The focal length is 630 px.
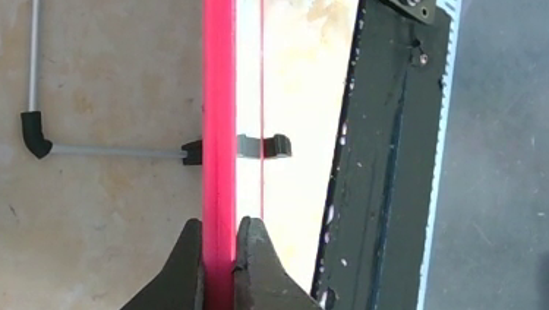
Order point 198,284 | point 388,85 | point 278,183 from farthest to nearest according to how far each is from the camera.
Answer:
point 388,85, point 278,183, point 198,284

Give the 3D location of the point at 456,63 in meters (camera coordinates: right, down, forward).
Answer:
(0.169, -0.086, 0.610)

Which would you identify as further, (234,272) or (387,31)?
(387,31)

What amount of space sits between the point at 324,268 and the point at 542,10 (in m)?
0.439

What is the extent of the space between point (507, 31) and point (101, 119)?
475mm

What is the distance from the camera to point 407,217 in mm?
544

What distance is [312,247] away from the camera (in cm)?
47.3

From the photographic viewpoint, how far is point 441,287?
572 millimetres

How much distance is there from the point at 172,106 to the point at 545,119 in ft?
1.588

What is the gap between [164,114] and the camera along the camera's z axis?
391 mm

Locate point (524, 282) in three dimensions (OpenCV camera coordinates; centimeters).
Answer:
(25.5, 13.1, 66.9)

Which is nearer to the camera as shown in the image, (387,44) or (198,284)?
(198,284)

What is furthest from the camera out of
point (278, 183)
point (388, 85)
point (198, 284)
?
point (388, 85)

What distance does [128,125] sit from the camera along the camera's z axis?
0.373 m

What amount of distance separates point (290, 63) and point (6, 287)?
0.251 metres

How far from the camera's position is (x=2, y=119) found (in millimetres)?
323

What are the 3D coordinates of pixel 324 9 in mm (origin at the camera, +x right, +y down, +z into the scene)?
(37, -113, 496)

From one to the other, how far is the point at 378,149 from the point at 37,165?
28.7 centimetres

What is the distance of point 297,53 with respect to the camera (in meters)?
0.474

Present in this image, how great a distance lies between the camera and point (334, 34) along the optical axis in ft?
1.650

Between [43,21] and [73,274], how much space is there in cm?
14.2

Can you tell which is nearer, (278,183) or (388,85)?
(278,183)

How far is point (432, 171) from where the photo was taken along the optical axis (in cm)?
57.2
